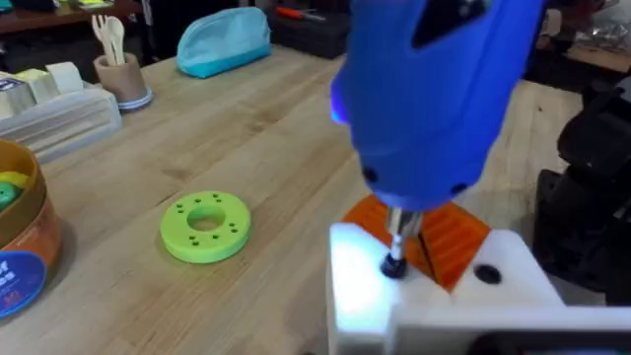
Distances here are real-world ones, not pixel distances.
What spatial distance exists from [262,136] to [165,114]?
0.525 feet

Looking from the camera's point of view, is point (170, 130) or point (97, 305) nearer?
point (97, 305)

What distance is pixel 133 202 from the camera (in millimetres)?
399

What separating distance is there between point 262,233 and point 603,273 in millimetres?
351

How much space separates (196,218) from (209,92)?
0.323 metres

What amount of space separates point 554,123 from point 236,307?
25.43 inches

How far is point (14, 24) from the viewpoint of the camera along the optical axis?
1.131m

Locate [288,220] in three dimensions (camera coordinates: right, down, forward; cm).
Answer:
(-2.7, 4.4, 39.9)

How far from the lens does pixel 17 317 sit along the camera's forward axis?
287 mm

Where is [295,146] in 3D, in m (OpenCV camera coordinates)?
(-0.025, -0.050, 0.516)

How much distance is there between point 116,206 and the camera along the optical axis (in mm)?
392

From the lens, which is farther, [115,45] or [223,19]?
[223,19]

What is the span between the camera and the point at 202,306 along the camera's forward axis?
12.12 inches

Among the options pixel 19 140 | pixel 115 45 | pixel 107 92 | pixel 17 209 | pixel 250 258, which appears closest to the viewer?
pixel 17 209

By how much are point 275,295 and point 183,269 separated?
90 mm

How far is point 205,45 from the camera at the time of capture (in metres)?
0.655

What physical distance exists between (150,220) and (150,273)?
0.071 metres

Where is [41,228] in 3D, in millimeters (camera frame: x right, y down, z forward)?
(-211, 37, 280)

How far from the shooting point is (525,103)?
71.3 cm

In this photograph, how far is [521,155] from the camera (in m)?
0.552

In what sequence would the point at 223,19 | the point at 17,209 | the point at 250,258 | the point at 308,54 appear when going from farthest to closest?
the point at 308,54
the point at 223,19
the point at 250,258
the point at 17,209

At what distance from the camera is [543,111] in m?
0.686
